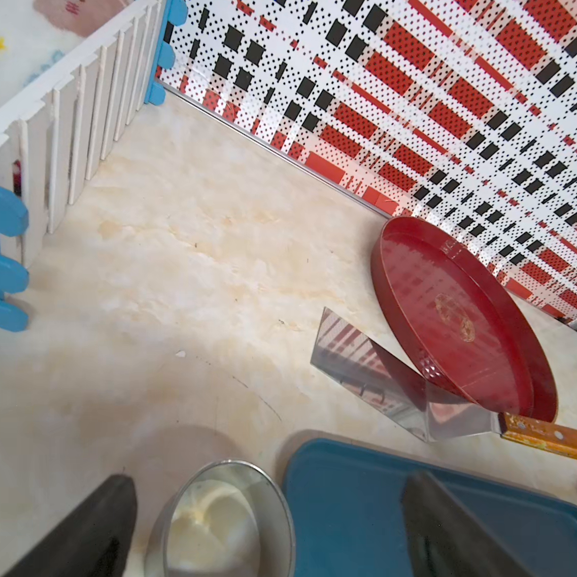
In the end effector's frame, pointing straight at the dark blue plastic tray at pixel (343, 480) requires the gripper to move down.
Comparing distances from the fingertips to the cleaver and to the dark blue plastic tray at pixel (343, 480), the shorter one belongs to the dark blue plastic tray.
